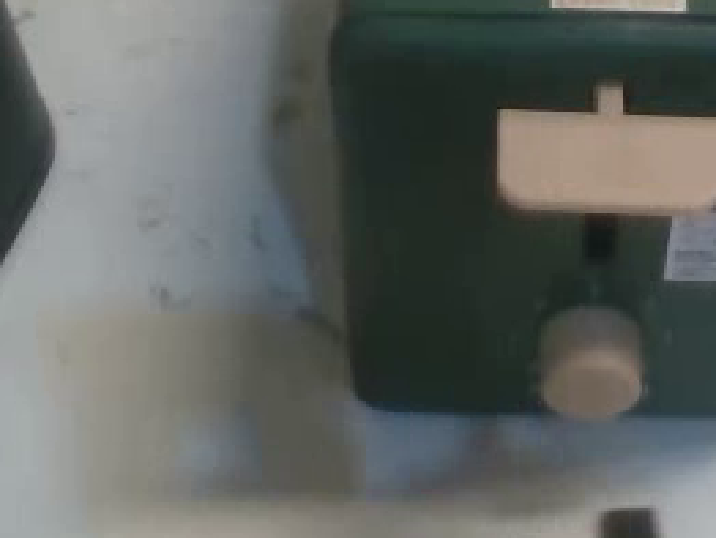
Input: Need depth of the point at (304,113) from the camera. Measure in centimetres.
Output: 56.1 cm.
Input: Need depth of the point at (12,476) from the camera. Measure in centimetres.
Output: 47.5 cm.
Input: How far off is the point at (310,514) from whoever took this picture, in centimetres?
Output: 46.2 cm.
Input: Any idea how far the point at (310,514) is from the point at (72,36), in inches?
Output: 8.4 in.
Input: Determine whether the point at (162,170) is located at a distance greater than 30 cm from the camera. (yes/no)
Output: Yes.
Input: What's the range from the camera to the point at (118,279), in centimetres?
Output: 51.9 cm.
